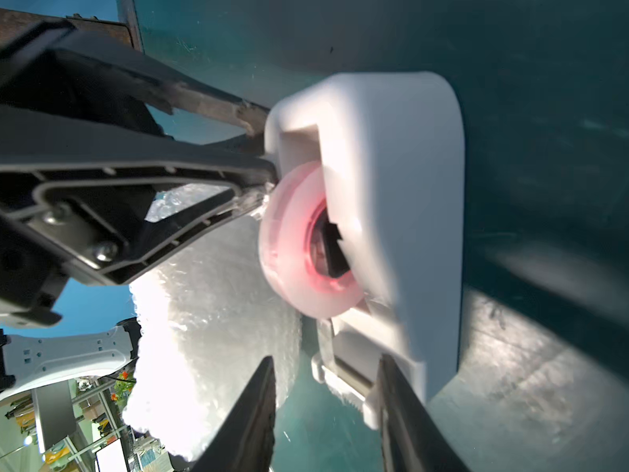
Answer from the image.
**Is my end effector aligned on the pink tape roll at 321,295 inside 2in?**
yes

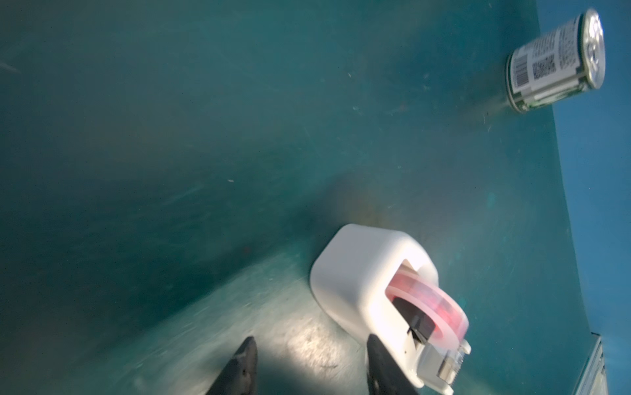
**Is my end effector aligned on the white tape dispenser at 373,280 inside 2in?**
yes

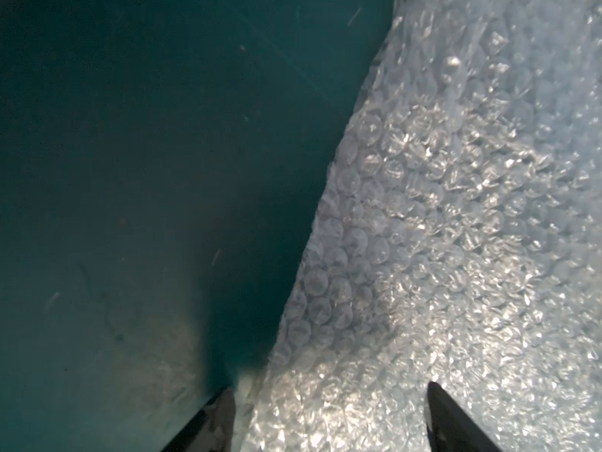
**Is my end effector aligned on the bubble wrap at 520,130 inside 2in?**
no

